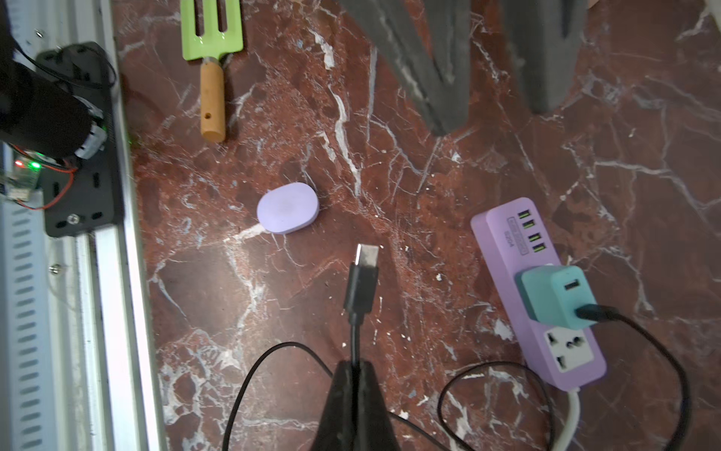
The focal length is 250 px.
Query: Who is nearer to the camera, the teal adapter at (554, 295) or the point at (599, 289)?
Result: The teal adapter at (554, 295).
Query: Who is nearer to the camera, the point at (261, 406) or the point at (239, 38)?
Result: The point at (261, 406).
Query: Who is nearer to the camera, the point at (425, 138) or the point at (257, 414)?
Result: The point at (257, 414).
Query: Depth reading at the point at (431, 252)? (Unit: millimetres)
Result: 263 mm.
